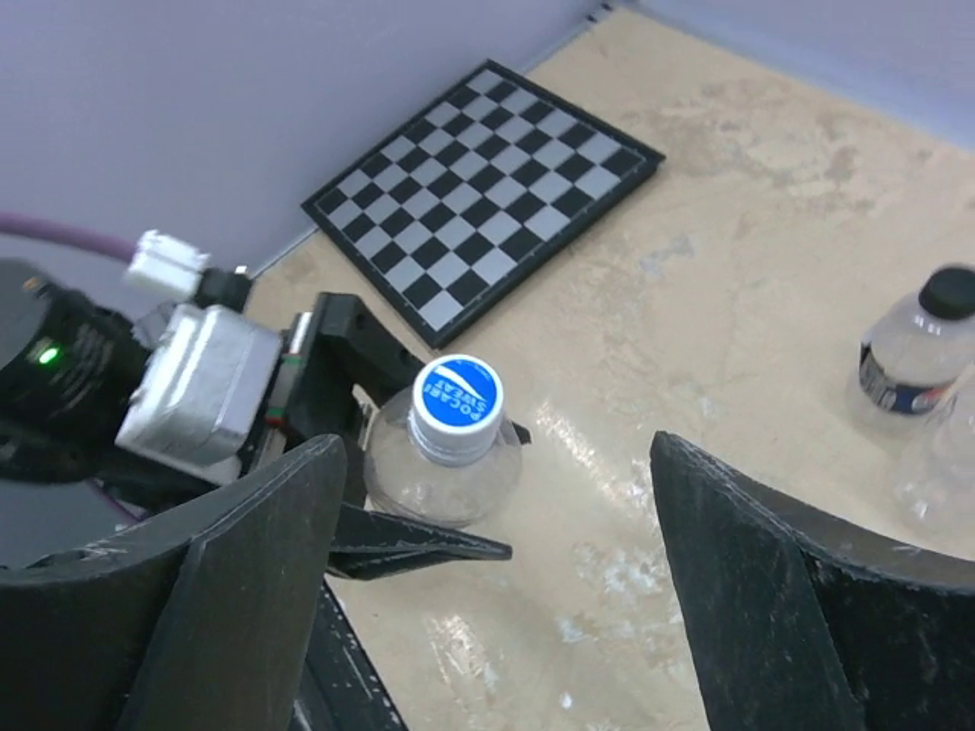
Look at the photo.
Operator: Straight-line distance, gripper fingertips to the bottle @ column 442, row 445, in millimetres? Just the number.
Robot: 47
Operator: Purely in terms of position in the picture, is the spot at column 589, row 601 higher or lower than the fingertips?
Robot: lower
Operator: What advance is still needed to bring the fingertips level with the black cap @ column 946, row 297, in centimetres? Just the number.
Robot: 16.6
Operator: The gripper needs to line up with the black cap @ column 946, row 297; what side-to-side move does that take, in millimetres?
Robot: 253 right
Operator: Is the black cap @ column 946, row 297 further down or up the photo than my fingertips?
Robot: up
